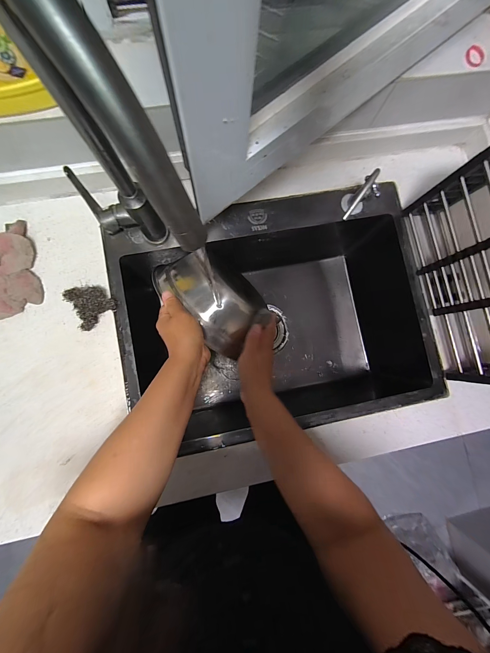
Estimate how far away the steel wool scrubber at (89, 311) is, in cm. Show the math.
Edges: (68, 289), (91, 330)
Actual span ≈ 8.1 cm
Span in the image = √((91 − 68)² + (330 − 289)²) = 47 px
Focal length ≈ 260 px
Distance from the camera = focal length × actual span / span in the image = 260 × 8.1 / 47 = 44.8 cm
